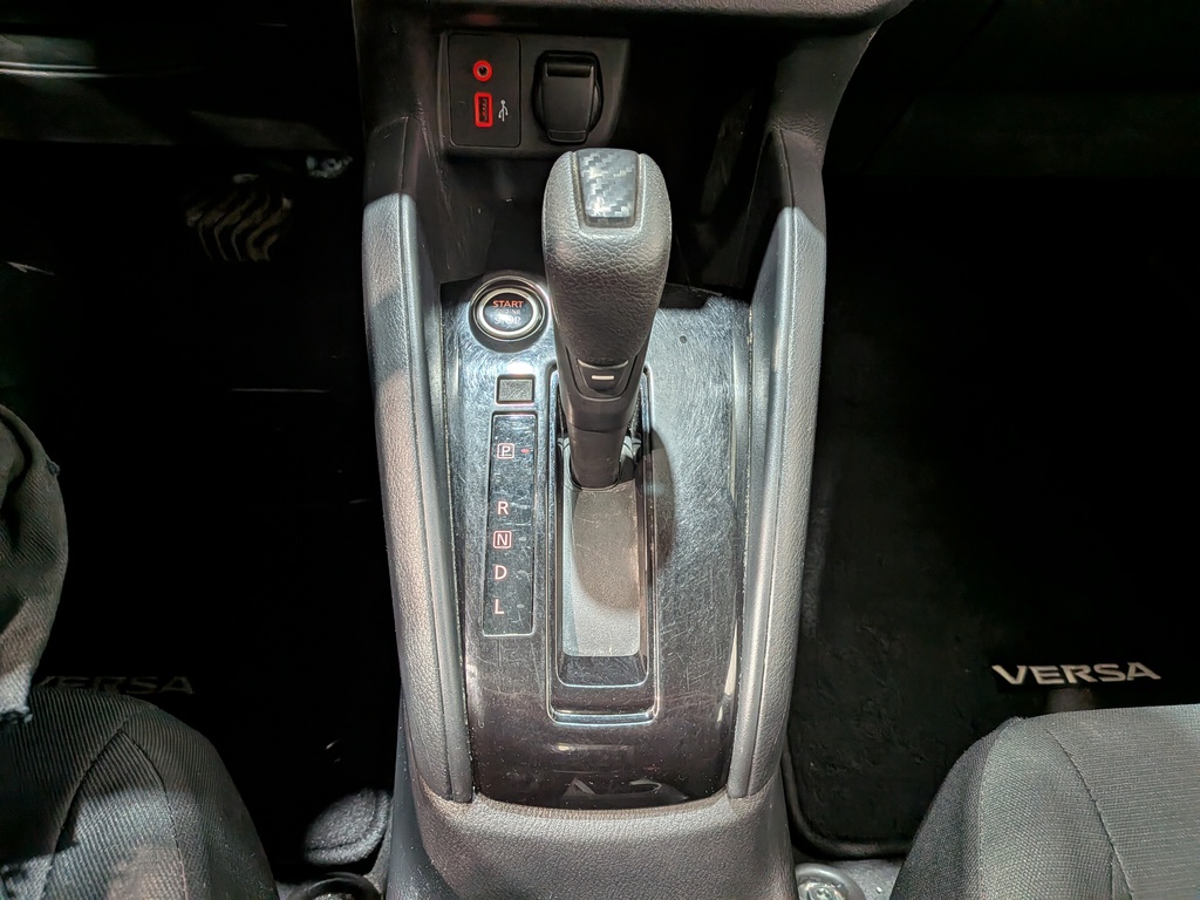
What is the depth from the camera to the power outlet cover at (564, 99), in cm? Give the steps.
Edges: (568, 54), (568, 144)
Real size parallel to the image plane: about 5.0 cm
Size in the image = 144 - 54 = 90 px
Focal length: about 830 px
Depth = focal length * real size / size in the image = 830 * 5.0 / 90 = 46.1 cm
